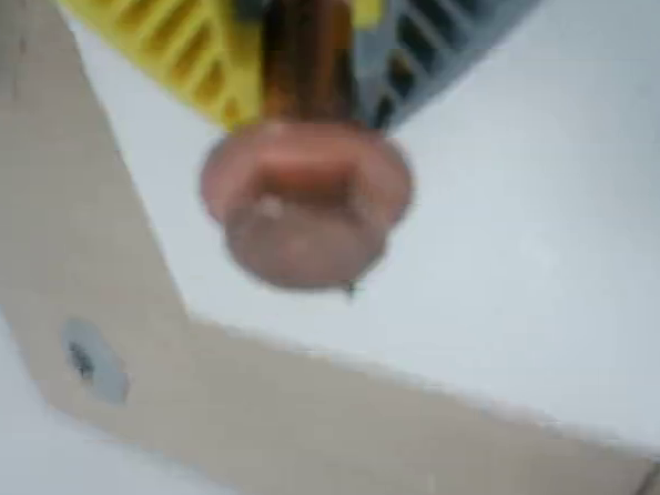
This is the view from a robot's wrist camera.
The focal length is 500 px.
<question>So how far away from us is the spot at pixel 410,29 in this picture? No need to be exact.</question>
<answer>4 in</answer>
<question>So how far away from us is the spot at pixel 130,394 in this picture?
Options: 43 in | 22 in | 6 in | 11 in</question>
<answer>11 in</answer>
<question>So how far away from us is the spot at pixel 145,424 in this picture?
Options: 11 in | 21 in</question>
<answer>11 in</answer>
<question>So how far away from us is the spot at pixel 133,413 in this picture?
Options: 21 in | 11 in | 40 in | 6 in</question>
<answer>11 in</answer>
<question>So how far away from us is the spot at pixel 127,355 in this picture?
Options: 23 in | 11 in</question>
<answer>11 in</answer>
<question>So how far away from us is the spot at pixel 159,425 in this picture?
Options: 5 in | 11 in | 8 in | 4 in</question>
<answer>11 in</answer>
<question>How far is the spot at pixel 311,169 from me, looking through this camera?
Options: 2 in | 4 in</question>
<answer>4 in</answer>
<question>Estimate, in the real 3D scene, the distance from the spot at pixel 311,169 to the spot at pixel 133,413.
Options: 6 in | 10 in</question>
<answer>10 in</answer>
